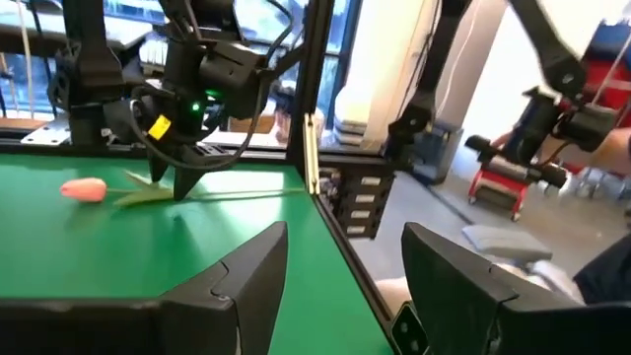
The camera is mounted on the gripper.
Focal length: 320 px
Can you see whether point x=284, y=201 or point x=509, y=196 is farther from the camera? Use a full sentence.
Depth comparison of point x=284, y=201 and point x=509, y=196: the farther is point x=509, y=196.
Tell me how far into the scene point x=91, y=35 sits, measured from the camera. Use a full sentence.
Along the camera's viewing axis, point x=91, y=35 is 450 mm out.
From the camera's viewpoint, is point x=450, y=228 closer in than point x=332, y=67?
yes
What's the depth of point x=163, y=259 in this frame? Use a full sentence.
Seen from the camera, point x=163, y=259 lies at a depth of 363 mm.
